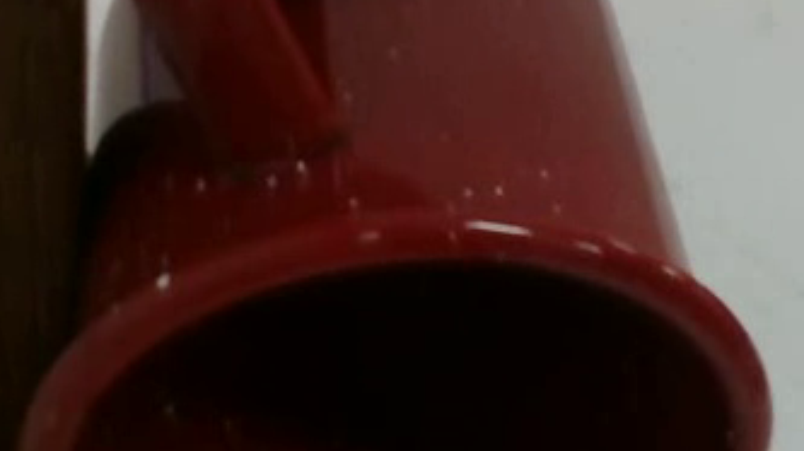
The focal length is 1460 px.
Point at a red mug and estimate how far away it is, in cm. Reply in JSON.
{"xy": [389, 288], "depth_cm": 27.3}
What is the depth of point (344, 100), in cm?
17.9
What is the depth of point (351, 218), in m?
0.164
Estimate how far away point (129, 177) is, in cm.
18.8
